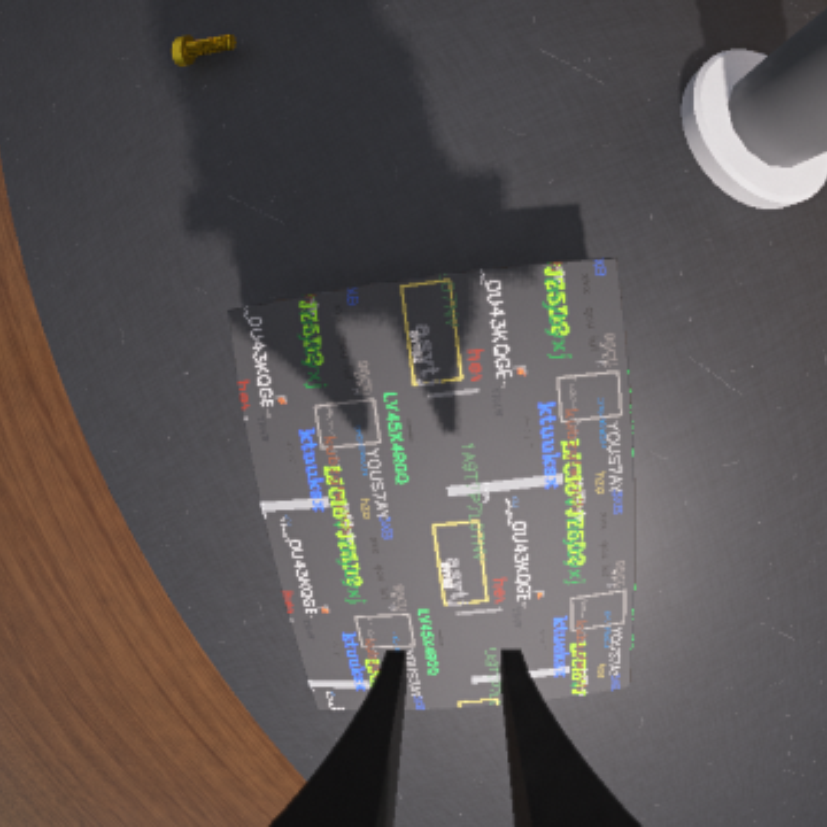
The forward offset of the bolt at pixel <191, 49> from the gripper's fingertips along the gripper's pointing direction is 14 centimetres.
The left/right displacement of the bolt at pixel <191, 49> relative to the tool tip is 15 centimetres to the left.
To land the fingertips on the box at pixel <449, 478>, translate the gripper 0 centimetres to the left, 2 centimetres up and 9 centimetres forward.
